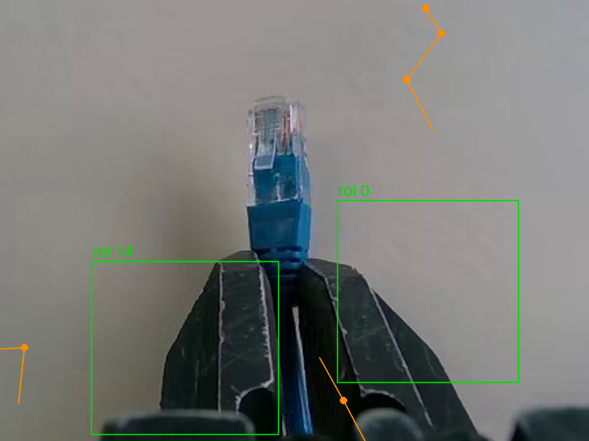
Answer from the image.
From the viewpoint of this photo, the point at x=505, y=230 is 117 mm away.
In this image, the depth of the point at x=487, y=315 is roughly 109 mm.
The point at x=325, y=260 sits 108 mm from the camera.
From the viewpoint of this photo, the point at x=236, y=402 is 60 mm away.
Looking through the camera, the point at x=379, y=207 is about 115 mm away.
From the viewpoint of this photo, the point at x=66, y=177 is 121 mm away.
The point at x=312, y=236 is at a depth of 110 mm.
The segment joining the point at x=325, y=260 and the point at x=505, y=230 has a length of 39 mm.
